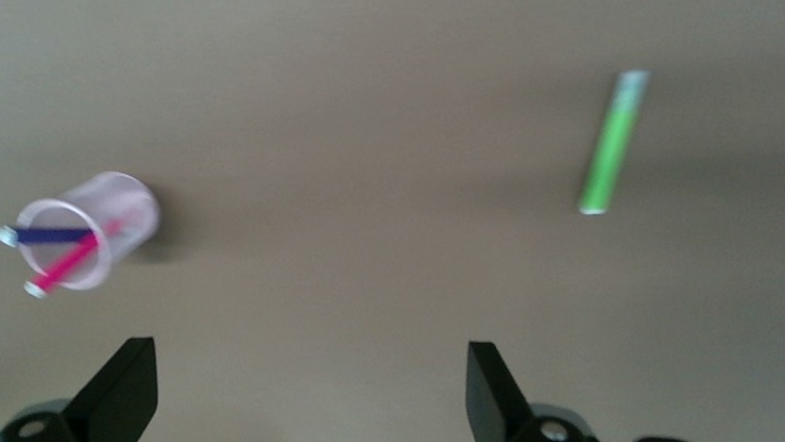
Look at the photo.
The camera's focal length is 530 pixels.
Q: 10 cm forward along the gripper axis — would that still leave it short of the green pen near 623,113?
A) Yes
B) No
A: A
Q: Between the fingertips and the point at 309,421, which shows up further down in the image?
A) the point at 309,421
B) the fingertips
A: A
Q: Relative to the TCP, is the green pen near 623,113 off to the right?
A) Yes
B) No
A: A
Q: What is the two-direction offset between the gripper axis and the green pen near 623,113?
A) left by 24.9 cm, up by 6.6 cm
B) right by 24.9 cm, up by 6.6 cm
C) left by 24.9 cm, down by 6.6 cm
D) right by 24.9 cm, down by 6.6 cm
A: B
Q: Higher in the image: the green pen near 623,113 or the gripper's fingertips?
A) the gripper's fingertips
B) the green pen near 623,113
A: B
